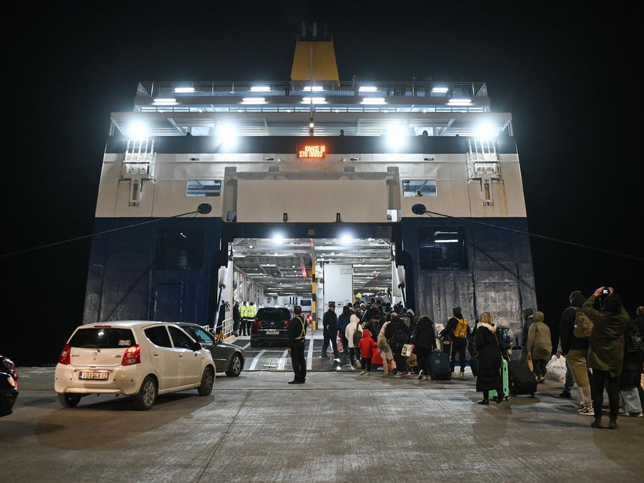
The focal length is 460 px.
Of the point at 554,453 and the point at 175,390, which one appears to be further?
the point at 175,390

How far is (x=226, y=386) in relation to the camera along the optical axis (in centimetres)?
1011

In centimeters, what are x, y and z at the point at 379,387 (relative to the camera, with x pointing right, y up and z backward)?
(125, -315, -984)

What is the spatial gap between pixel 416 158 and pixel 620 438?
15385 millimetres

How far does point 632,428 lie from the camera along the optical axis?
5.87 metres

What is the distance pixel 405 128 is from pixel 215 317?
12.1 meters

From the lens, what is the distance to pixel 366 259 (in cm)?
2906

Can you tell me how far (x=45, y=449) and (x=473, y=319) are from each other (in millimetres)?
15819

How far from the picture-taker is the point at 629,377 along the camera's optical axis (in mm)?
6408

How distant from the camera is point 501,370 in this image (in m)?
8.12

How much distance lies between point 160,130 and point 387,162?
10.8m

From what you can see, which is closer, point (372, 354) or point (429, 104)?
point (372, 354)

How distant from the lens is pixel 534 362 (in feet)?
34.0

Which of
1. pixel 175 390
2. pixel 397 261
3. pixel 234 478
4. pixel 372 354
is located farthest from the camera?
pixel 397 261

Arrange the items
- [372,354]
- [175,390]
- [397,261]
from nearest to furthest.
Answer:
[175,390], [372,354], [397,261]

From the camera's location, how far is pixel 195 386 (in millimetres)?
8702

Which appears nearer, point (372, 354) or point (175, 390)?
point (175, 390)

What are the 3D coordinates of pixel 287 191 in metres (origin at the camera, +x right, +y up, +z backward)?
(-1.45, 2.13, -19.48)

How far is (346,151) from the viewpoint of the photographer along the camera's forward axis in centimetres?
1982

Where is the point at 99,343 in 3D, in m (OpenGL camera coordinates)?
(-3.60, -1.64, -7.43)

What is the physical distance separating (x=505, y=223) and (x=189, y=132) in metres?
15.0

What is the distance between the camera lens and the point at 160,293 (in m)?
18.4

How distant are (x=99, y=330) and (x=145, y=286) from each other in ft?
37.4
